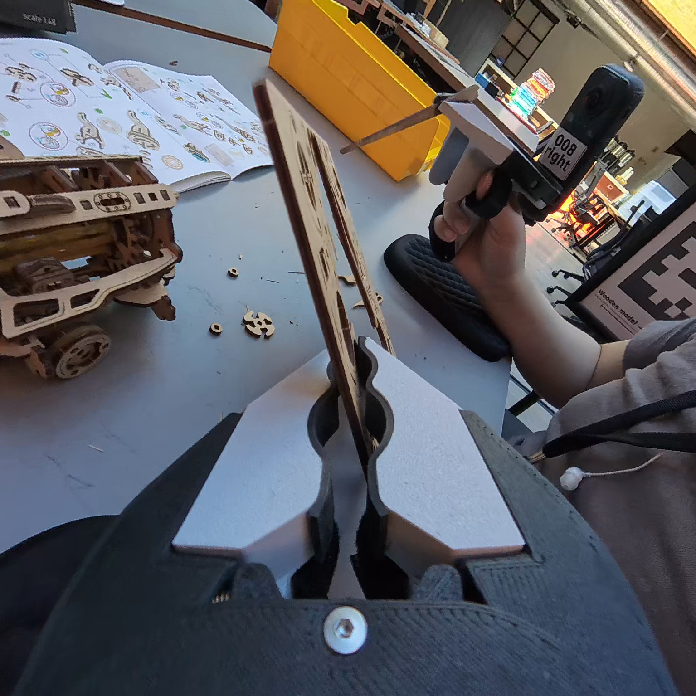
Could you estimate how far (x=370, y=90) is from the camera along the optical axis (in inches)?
21.89

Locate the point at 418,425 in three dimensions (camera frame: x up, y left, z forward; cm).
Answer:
(-2.0, -1.8, 9.0)

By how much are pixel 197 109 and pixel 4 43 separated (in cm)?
13.9

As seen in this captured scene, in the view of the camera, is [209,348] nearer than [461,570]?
No

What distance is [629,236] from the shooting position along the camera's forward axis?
2967 mm

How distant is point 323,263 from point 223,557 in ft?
0.24

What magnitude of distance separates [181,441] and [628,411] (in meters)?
0.33

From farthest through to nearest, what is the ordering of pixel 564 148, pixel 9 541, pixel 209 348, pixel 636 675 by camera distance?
pixel 564 148 > pixel 209 348 > pixel 9 541 > pixel 636 675

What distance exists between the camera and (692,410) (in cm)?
26.0

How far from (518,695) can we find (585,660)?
0.043 ft

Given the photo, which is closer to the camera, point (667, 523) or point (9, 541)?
point (9, 541)

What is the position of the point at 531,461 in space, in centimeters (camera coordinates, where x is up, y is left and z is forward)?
(-10.9, -17.5, 33.6)

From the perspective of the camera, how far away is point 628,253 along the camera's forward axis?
731 millimetres

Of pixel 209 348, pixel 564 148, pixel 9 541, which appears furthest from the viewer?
pixel 564 148

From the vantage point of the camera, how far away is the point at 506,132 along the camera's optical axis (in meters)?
0.39

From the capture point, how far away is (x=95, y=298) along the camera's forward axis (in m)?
0.14

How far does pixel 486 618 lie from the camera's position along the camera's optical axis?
0.05 metres

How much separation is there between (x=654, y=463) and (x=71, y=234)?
1.206 feet

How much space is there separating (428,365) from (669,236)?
0.66 m

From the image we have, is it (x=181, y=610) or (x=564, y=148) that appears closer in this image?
(x=181, y=610)

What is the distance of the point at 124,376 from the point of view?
18.5 centimetres

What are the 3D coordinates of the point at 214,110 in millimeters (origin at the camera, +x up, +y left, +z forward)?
(244, 138, 404)

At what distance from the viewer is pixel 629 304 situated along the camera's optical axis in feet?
2.42
